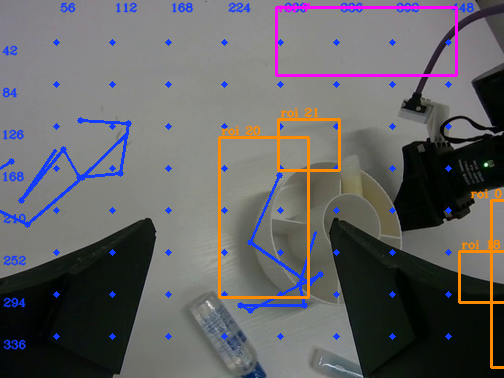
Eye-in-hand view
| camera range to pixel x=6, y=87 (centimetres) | 36 |
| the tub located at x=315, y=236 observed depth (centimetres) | 30 |
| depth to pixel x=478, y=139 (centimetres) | 35 |
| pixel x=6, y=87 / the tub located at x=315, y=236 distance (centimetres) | 39 |
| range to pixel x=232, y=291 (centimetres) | 36 |
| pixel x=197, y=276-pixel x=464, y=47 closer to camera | pixel x=197, y=276 |
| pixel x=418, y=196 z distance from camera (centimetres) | 37 |
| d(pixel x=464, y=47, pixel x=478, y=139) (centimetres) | 36 |
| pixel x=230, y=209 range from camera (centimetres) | 39 |
